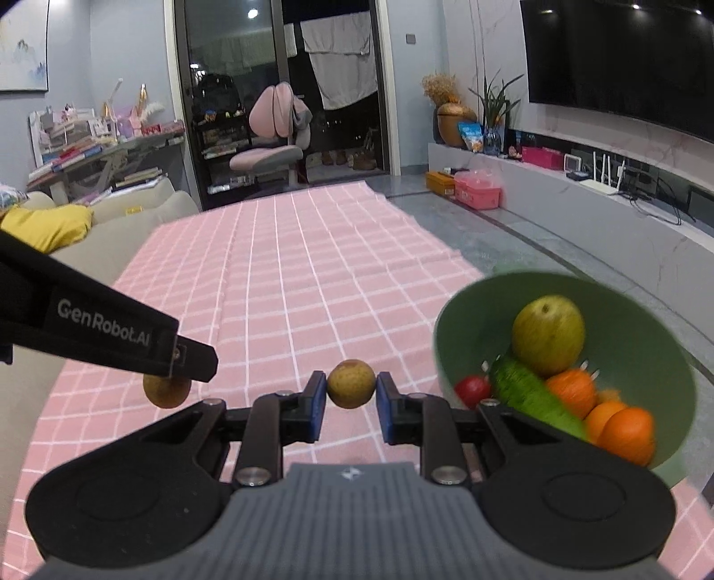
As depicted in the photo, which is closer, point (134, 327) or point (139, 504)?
point (139, 504)

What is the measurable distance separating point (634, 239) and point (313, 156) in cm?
359.2

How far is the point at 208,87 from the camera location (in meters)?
2.039

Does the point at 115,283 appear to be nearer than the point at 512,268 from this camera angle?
Yes

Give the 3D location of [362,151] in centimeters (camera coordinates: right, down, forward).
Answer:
(9.7, -172.4, 358.1)

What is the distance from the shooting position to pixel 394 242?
536 millimetres

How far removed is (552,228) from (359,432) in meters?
1.746

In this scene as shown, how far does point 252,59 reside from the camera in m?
2.222

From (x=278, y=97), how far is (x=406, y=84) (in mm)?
1244

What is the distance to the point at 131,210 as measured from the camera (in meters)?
1.102

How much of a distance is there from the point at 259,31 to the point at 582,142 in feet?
8.665

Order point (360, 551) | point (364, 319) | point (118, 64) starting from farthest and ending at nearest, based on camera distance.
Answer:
point (118, 64)
point (364, 319)
point (360, 551)

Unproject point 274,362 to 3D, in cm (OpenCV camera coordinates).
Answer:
(-7.7, 6.1, 31.7)

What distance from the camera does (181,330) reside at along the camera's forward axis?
0.378 m

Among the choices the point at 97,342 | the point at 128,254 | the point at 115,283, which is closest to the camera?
the point at 97,342

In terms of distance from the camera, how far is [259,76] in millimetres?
2285

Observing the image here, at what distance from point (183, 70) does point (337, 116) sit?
1776 millimetres

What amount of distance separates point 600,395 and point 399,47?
3050mm

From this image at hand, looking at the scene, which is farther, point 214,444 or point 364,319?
point 364,319

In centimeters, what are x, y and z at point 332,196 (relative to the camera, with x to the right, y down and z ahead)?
(-5.3, -26.3, 81.8)

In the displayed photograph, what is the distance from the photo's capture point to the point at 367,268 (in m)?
0.465

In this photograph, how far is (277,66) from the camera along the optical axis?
7.262 feet

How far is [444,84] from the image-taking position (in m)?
2.202
